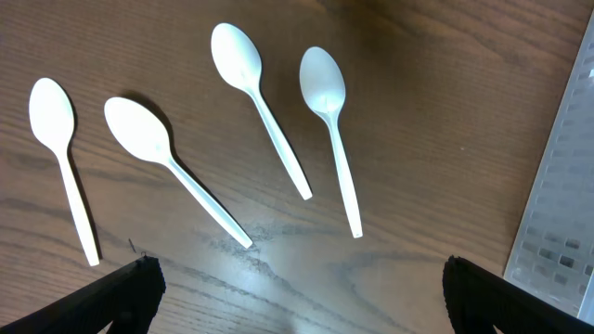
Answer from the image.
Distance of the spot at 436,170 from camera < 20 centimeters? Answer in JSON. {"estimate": false}
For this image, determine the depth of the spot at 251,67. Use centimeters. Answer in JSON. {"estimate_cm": 25.7}
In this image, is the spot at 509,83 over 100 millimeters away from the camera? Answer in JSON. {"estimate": true}
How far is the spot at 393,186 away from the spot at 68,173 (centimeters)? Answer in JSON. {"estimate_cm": 28.6}
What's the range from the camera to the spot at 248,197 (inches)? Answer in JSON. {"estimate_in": 10.4}
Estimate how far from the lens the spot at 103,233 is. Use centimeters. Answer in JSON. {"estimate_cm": 26.6}
